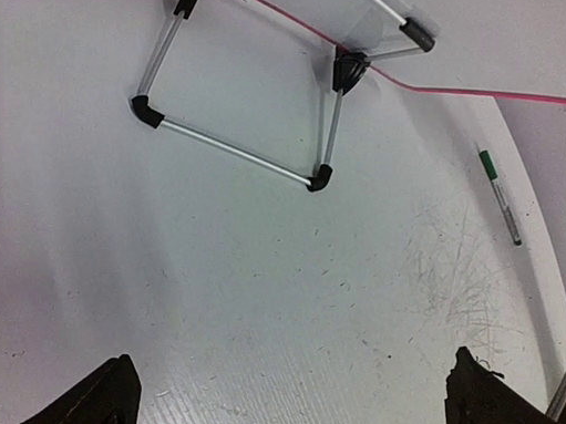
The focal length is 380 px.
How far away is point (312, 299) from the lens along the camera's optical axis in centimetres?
26.6

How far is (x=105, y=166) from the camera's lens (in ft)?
0.707

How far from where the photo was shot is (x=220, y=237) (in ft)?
0.800

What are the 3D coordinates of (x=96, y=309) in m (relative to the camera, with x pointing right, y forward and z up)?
(-0.104, 0.190, -0.056)

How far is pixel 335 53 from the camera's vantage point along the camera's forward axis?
1.195ft

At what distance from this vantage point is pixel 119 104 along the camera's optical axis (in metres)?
0.230

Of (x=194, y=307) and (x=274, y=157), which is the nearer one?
(x=194, y=307)

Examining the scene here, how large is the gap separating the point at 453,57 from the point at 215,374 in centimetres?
26.7

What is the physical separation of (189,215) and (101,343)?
0.097 m

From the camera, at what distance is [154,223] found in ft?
0.731

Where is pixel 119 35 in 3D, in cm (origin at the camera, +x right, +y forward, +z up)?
(-12.4, 24.3, 13.0)

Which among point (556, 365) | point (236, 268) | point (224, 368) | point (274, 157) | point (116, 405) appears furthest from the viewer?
point (556, 365)

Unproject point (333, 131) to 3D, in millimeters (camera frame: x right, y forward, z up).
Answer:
(45, 324, 71)

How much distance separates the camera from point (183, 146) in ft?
0.811

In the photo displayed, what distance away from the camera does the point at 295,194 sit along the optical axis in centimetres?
28.5

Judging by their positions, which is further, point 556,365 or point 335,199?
point 556,365

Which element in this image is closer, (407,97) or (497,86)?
(497,86)

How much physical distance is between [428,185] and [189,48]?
0.893ft

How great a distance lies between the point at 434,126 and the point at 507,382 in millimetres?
328

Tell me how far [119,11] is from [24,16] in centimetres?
7.6

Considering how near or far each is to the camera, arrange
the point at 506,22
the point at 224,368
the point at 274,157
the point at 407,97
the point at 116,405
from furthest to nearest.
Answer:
the point at 407,97 > the point at 274,157 > the point at 224,368 > the point at 506,22 > the point at 116,405

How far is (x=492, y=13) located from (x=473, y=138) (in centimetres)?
33.6

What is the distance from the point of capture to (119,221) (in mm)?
211
